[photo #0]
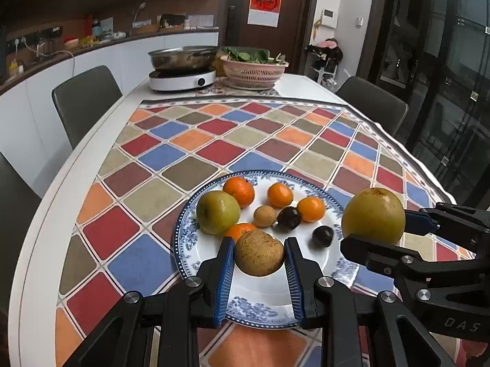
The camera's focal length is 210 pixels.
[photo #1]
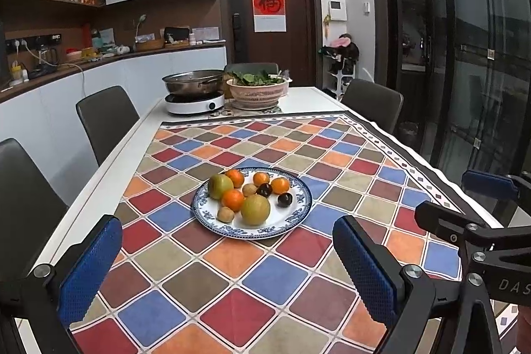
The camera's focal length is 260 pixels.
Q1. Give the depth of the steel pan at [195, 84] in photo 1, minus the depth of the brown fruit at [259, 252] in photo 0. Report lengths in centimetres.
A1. 83.4 centimetres

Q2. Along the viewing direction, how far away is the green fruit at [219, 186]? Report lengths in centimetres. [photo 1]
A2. 46.1 centimetres

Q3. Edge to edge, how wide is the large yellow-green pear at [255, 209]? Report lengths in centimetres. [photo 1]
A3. 4.8 centimetres

